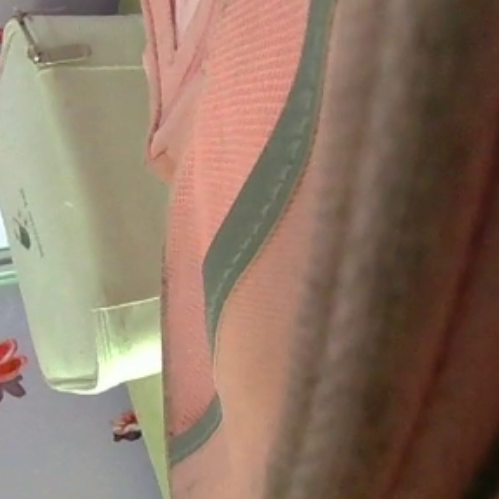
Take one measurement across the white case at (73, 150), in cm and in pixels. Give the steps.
Real size ≈ 24.5 cm
Endpoints: (55, 16), (107, 388)
Apparent size = sqrt((107 - 55)^2 + (388 - 16)^2) = 376 px
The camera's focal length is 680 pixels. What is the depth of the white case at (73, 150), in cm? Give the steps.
Distance = focal length * real size / apparent size = 680 * 24.5 / 376 = 44.3 cm
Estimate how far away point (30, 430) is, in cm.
76.1
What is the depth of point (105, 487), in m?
0.765
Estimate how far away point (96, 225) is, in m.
0.419
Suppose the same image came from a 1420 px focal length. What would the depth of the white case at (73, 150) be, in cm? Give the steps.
Distance = focal length * real size / apparent size = 1420 * 24.5 / 376 = 92.5 cm
